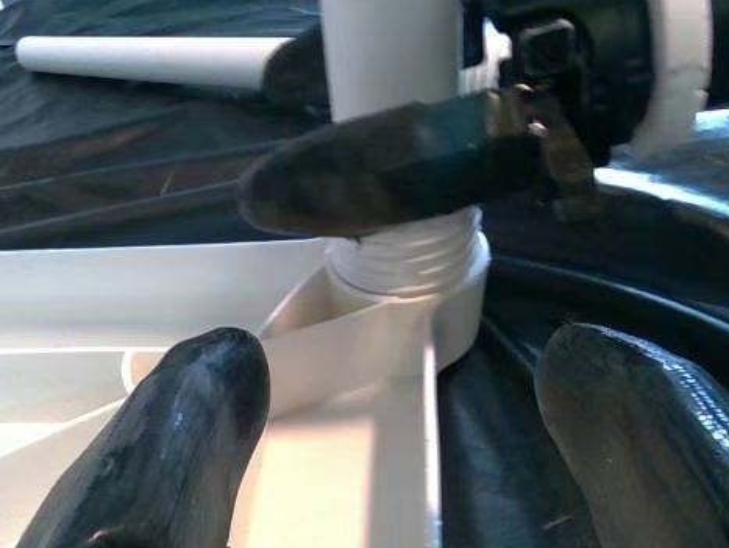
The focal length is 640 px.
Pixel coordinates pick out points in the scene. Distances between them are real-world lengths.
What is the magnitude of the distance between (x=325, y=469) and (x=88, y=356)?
74 millimetres

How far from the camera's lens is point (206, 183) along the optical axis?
0.31 metres

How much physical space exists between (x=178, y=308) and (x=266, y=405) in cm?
12.3

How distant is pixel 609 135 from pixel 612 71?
0.63 inches

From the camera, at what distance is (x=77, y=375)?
182mm

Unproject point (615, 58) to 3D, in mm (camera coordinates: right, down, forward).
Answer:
(57, -48, 144)

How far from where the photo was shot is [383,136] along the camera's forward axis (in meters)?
0.14

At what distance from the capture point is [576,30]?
14.5 cm

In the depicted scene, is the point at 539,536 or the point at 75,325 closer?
the point at 539,536

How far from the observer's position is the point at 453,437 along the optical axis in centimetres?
18.5

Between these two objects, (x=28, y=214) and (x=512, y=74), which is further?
(x=28, y=214)

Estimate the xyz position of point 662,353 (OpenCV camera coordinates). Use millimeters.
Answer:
(39, 10, 82)

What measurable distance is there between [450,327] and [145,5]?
0.54 meters

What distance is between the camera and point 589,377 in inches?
3.48

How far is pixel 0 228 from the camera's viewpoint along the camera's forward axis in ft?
0.95

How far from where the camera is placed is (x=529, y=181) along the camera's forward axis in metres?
0.15

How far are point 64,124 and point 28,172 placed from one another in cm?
7.0

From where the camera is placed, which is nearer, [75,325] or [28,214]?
[75,325]

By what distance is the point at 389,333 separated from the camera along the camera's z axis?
187mm

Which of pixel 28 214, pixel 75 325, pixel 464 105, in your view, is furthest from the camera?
pixel 28 214

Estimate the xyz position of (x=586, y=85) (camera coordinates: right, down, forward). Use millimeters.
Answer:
(51, -43, 148)

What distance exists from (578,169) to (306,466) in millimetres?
103

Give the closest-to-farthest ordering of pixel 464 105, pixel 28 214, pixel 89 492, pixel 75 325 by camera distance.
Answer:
pixel 89 492
pixel 464 105
pixel 75 325
pixel 28 214
